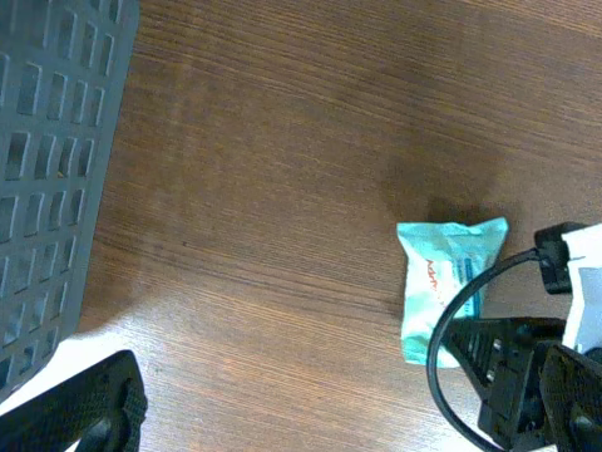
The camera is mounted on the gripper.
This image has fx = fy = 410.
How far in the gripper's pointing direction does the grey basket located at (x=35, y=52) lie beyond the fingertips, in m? 0.169
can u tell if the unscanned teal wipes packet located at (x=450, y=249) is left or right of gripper right
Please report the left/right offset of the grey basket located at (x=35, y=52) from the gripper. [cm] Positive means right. -17.0
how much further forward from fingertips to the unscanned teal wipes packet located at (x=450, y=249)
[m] 0.200
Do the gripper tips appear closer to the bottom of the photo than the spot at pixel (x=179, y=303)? yes
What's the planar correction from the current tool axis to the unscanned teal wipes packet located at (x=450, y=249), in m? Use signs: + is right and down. (0.080, 0.079)
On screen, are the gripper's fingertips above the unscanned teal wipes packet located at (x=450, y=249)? no
